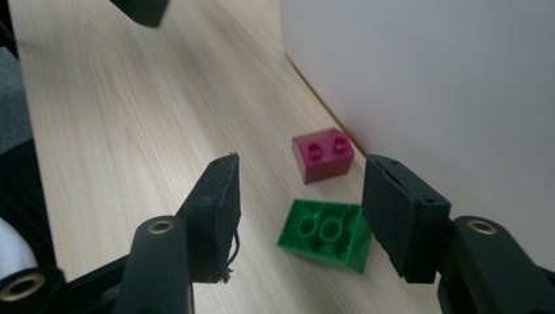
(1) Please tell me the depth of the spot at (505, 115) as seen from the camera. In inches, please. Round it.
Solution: The camera is 4 inches from the spot at (505, 115).
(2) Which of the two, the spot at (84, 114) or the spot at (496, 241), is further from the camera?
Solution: The spot at (84, 114) is farther.
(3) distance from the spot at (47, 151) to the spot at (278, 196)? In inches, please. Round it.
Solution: Around 7 inches, point to point.
